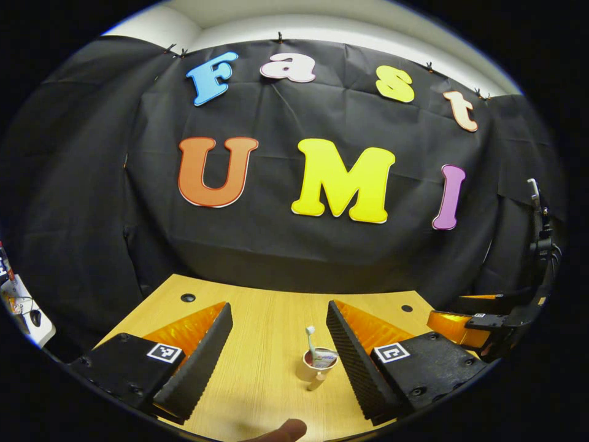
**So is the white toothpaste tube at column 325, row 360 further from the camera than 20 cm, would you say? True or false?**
True.

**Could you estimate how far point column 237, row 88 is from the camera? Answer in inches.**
Somewhere near 23.7 in.

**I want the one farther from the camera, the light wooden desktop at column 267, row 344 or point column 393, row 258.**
The more distant is point column 393, row 258.

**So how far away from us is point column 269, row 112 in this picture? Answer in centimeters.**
It's about 63.1 cm away.

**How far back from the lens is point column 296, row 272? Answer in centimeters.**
Looks like 72.4 cm.

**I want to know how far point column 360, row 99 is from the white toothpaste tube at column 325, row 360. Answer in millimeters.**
Roughly 989 mm.

